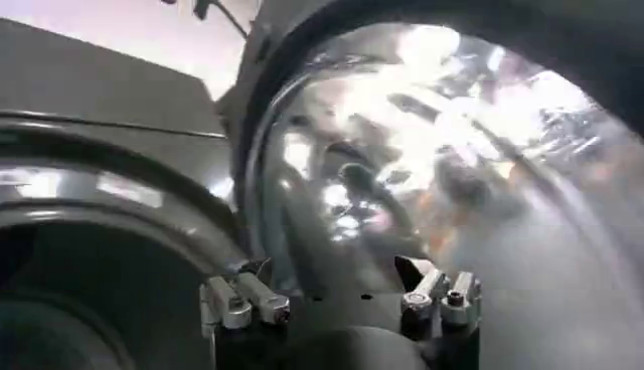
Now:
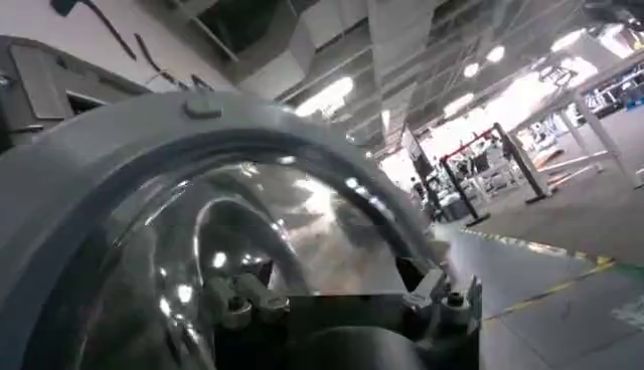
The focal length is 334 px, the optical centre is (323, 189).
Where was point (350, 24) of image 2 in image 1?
out of view
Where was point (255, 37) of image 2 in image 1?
out of view
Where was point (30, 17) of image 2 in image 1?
[185, 28]
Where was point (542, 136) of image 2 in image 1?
out of view
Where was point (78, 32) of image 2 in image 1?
[213, 30]
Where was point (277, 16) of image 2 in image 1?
out of view
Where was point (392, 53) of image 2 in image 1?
out of view
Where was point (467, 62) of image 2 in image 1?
out of view
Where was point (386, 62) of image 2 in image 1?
out of view
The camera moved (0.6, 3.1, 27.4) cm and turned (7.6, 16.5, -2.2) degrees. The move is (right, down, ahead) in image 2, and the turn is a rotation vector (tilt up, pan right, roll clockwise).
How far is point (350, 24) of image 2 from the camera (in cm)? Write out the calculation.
Match in image 1: out of view, so can't triangulate
Estimated depth ≈ 596.0 cm
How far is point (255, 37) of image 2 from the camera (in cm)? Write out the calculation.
Match in image 1: out of view, so can't triangulate
Estimated depth ≈ 533.0 cm
